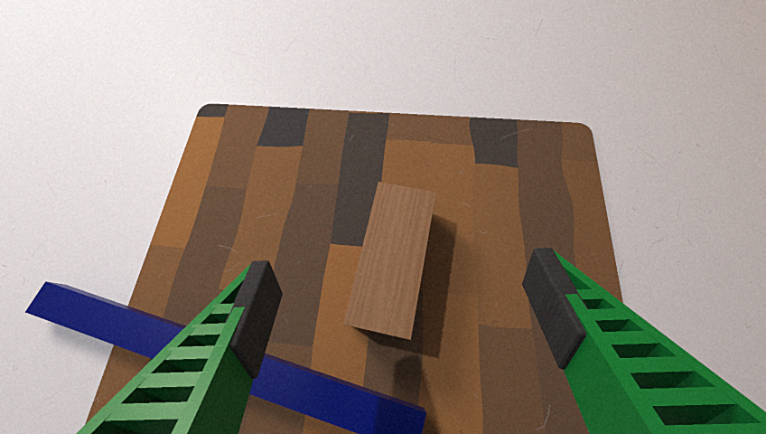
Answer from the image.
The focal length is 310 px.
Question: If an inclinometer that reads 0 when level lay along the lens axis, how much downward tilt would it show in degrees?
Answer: 69

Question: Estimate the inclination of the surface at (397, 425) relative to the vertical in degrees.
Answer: 90

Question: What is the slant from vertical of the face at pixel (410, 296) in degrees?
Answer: 90

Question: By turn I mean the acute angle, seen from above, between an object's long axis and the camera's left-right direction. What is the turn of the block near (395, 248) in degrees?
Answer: 78

